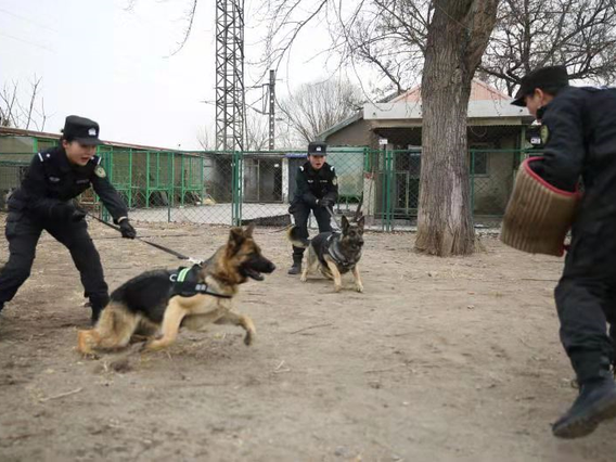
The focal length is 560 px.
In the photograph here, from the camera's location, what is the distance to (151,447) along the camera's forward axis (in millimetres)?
2714

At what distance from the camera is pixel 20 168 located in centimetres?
1813

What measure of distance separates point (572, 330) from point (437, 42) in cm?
824

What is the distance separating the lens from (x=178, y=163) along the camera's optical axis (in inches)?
1031

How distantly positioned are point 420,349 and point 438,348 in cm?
15

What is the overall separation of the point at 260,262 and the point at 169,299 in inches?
28.9

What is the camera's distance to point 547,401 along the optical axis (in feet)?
11.3

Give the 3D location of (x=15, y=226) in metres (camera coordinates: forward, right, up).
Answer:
(4.77, -2.52, 0.04)

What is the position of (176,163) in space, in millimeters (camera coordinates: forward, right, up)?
(26040, -6153, 3163)

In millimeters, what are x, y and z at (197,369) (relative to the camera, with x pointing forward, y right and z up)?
(3976, -784, -985)

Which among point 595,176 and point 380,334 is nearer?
point 595,176

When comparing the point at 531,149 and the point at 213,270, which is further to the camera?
the point at 531,149

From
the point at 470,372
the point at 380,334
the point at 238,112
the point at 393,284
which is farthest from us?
the point at 238,112

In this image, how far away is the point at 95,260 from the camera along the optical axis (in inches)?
197

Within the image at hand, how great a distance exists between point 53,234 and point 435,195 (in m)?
7.09

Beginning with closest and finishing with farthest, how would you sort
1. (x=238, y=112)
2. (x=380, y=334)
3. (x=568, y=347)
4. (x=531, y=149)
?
1. (x=568, y=347)
2. (x=380, y=334)
3. (x=531, y=149)
4. (x=238, y=112)

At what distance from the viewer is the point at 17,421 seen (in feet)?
9.73

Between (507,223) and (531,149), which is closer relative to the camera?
(507,223)

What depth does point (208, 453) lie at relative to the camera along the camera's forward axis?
2.68 metres

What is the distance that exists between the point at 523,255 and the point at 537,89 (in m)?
7.85

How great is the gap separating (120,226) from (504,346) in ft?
11.0

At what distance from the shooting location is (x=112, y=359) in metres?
4.11

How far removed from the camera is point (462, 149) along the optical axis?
33.9 ft
